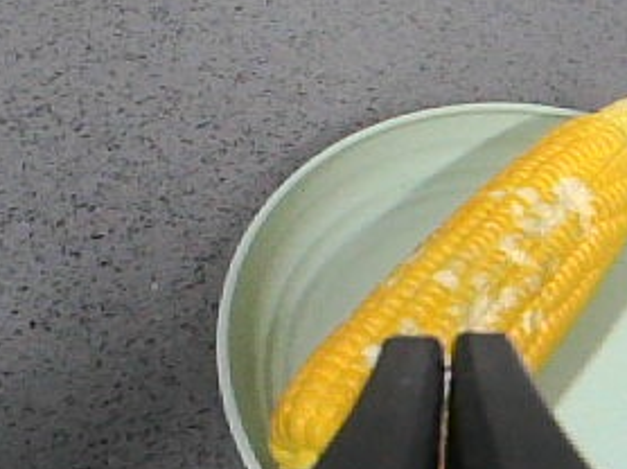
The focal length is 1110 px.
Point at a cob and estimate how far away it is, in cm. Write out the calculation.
Location: (513, 264)
Edge pixels: (424, 241), (542, 363)
Apparent size = √((542 - 424)² + (363 - 241)²) = 170 px
True size ≈ 4.8 cm
Distance = focal length · true size / apparent size = 1110 · 4.8 / 170 = 31.3 cm
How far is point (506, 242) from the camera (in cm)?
32.1
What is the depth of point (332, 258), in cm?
35.9
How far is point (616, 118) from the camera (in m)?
0.372
